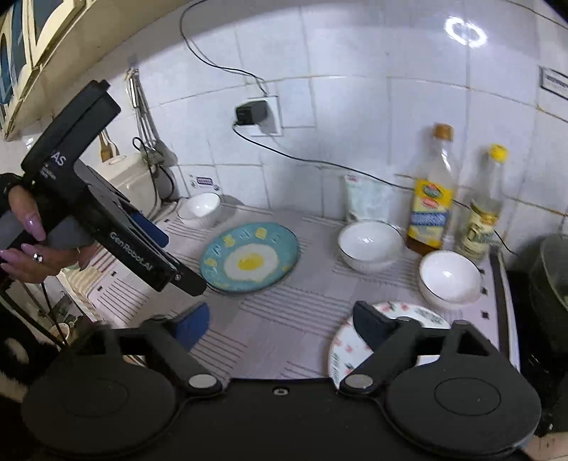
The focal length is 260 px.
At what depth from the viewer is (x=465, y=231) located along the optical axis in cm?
42.8

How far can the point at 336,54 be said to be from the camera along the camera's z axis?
1.270 feet

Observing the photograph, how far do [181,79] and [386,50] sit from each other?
0.50 metres

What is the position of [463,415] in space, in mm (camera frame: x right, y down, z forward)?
(40, 37, 35)

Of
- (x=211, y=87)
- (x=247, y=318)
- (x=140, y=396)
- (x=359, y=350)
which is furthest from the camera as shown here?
(x=211, y=87)

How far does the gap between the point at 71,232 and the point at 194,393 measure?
0.519 ft

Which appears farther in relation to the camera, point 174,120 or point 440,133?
point 174,120

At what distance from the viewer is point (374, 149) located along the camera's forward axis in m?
0.49

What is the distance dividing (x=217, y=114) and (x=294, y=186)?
0.27 m

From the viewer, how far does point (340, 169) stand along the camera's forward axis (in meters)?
0.55

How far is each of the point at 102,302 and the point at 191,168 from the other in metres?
0.46

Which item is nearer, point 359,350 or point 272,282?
point 359,350

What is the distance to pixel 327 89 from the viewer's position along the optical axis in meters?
0.44

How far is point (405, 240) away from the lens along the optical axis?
516 millimetres

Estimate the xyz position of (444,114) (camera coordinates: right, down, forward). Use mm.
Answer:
(316, -244, 369)

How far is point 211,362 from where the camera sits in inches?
14.51

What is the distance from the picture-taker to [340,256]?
0.52 metres

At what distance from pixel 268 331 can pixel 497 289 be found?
17.47 inches

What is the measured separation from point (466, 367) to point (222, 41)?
2.137ft

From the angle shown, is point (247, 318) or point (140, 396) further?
point (247, 318)

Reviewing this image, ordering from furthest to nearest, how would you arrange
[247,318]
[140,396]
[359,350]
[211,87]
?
[211,87] → [247,318] → [359,350] → [140,396]

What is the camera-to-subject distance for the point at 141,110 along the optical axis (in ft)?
2.10

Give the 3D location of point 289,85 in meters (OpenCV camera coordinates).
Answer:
(0.025, -0.330, 0.470)
